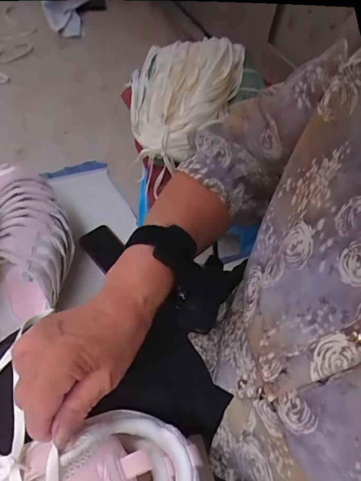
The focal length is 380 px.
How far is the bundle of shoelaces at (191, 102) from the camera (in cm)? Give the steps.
Edge pixels: (225, 37), (141, 157)
True span ≈ 28.1 cm
Span in the image = √((225 − 141)² + (157 − 37)²) = 146 px
Depth = focal length × true span / span in the image = 380 × 28.1 / 146 = 73.1 cm
